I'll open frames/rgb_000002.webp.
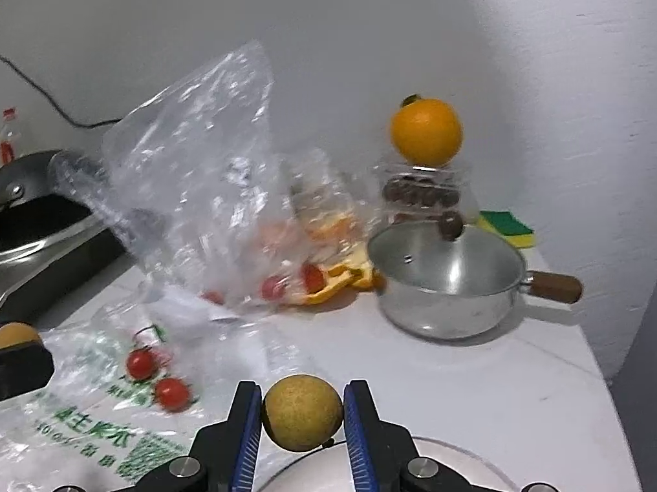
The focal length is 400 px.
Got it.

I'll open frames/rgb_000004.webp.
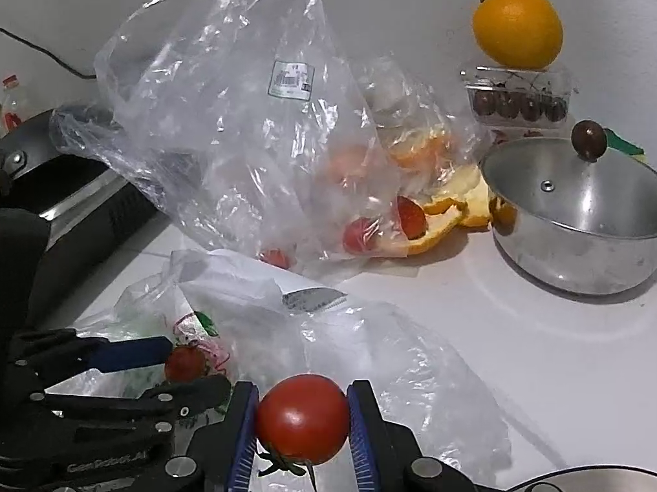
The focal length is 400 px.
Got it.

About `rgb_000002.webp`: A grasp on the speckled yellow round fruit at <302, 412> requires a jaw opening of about 0.024 m.
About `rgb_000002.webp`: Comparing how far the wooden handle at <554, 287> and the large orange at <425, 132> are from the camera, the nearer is the wooden handle.
